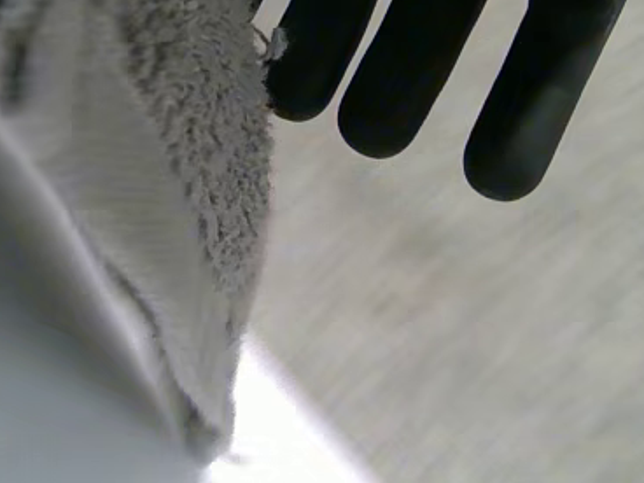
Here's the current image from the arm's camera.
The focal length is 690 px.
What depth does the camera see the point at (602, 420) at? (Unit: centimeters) I'd estimate 52.4 cm.
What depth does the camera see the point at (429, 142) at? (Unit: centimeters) I'd estimate 52.6 cm.
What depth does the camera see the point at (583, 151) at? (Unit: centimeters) I'd estimate 50.2 cm.
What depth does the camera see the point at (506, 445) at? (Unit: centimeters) I'd estimate 54.2 cm.
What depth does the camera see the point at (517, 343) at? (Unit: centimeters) I'd estimate 53.1 cm.
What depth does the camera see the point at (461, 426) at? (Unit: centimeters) I'd estimate 54.8 cm.
